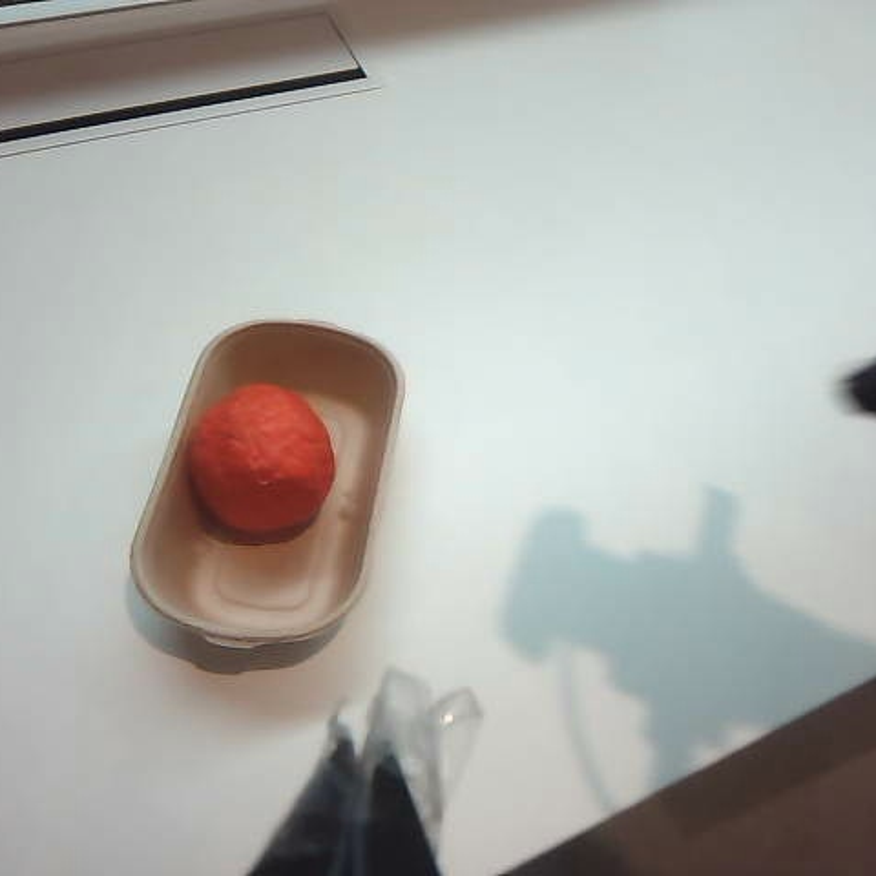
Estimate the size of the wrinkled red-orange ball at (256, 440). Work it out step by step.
Real size ≈ 7.6 cm
Edges: (244, 385), (276, 530)
Size in pixels = sqrt((276 - 244)^2 + (530 - 385)^2) = 148 px
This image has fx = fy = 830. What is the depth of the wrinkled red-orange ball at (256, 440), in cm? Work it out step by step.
Depth = focal length * real size / size in pixels = 830 * 7.6 / 148 = 42.6 cm
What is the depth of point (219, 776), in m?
0.390
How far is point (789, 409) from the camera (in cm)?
54.8
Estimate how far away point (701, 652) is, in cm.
44.9
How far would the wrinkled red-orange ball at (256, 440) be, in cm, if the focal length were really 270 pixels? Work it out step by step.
Depth = focal length * real size / size in pixels = 270 * 7.6 / 148 = 13.9 cm
